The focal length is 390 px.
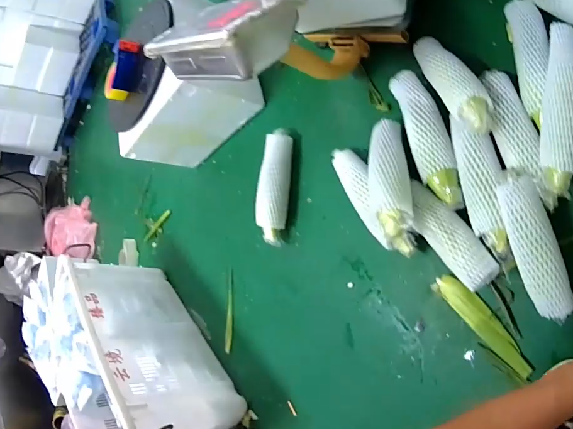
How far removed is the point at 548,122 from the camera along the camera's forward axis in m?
0.436

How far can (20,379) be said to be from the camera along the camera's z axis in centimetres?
146.1

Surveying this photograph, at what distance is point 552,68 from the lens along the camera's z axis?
425mm

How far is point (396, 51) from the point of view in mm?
699

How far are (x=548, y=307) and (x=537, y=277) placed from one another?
0.050 metres

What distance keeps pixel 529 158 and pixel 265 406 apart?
801 millimetres

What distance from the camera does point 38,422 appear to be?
4.563 ft

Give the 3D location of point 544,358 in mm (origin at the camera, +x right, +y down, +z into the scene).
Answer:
(402, 223, 472)

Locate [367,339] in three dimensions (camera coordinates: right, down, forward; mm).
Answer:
(158, 242, 713)

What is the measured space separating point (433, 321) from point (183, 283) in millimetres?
814

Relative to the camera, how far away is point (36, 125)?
1988 mm

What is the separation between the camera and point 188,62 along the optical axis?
1.746ft

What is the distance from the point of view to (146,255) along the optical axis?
136.2 cm

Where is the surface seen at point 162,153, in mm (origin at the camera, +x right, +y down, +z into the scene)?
(-336, -168, 1008)

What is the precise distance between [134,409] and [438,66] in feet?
2.910

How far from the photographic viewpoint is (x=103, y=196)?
5.830ft

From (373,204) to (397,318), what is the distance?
226mm

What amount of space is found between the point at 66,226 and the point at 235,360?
1414 millimetres
